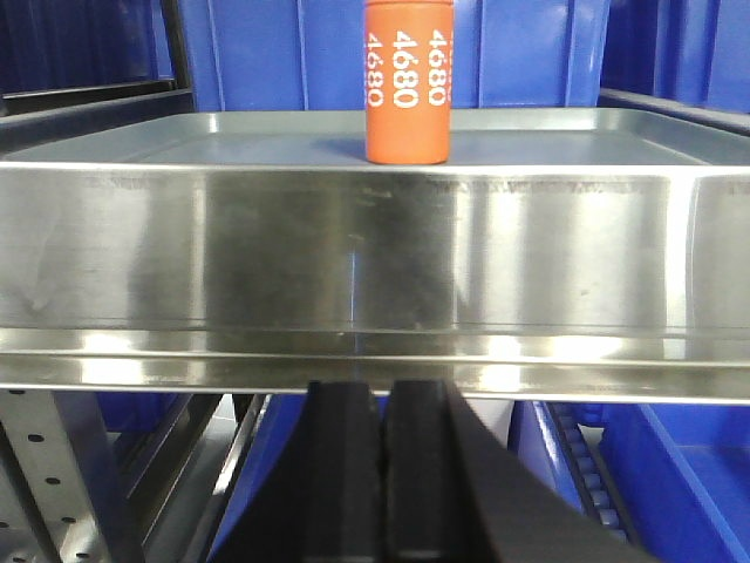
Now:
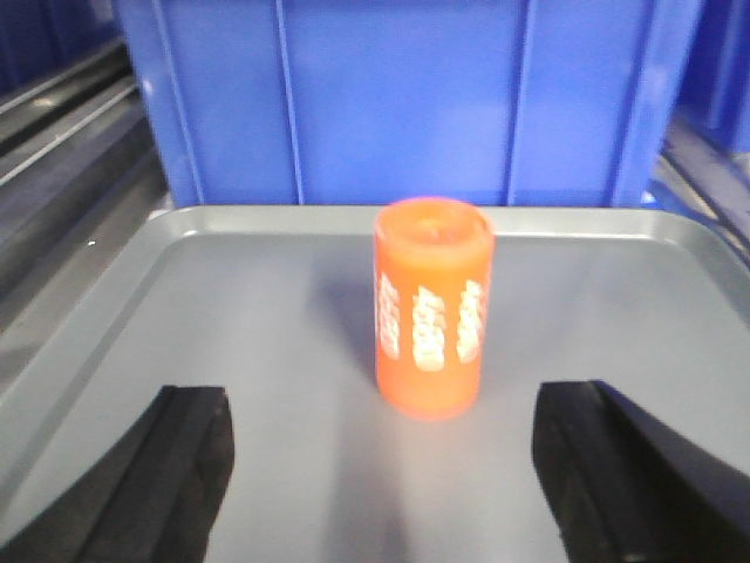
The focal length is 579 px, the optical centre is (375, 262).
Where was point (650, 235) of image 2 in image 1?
[596, 125]
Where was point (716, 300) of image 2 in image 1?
[648, 145]
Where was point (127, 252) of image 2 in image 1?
[162, 123]
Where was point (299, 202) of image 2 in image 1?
[304, 108]
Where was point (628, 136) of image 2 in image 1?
[570, 44]
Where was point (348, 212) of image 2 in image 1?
[345, 115]
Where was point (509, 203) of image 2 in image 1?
[480, 106]
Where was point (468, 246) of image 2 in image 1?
[432, 0]
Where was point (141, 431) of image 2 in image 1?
on the gripper
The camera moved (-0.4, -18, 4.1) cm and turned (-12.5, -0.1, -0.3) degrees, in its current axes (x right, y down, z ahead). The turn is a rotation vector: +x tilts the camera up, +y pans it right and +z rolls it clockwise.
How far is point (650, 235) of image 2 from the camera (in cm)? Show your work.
Same point in image 1: (596, 125)
Lens distortion: small
Corrected for the turn = (596, 125) rotated by (12.5, 0.1, 0.3) degrees = (616, -17)
Shift in y = -17 - 235 = -252 px
Pixels from centre = -17 - 262 = -279 px
Depth = (focal length * move down - pixels from centre * move ahead) / shift = (579 * (-18) - (-279) * 4.1) / (-252) = (-10422 - (-1143.9)) / (-252) = -9278.1 / (-252) = 36.8 cm
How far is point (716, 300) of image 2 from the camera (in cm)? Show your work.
Same point in image 1: (648, 145)
Lens distortion: small
Corrected for the turn = (648, 145) rotated by (12.5, 0.1, 0.3) degrees = (670, 7)
Shift in y = 7 - 300 = -293 px
Pixels from centre = 7 - 262 = -255 px
Depth = (focal length * move down - pixels from centre * move ahead) / shift = (579 * (-18) - (-255) * 4.1) / (-293) = (-10422 - (-1045.5)) / (-293) = -9376.5 / (-293) = 32.0 cm
